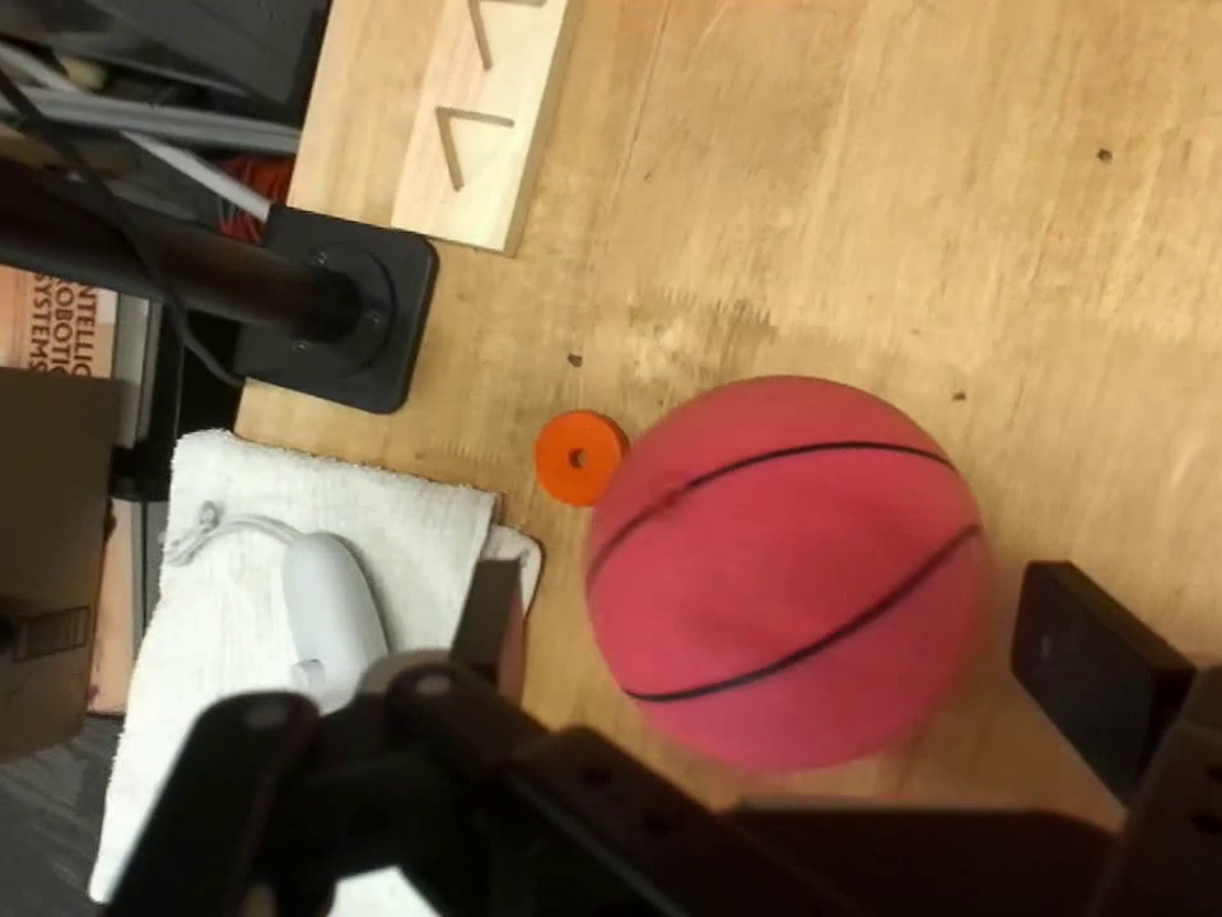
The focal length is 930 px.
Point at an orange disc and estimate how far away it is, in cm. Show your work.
Location: (561, 471)
Endpoints: (551, 498), (599, 413)
Apparent span = sqrt((599 - 551)**2 + (498 - 413)**2) = 98 px
True span ~ 3.8 cm
Depth = focal length * true span / apparent span = 930 * 3.8 / 98 = 36.1 cm
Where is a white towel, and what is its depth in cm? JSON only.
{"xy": [211, 636], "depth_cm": 40.5}
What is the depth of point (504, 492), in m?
0.384
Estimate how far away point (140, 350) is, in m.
0.842
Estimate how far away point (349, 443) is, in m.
0.405
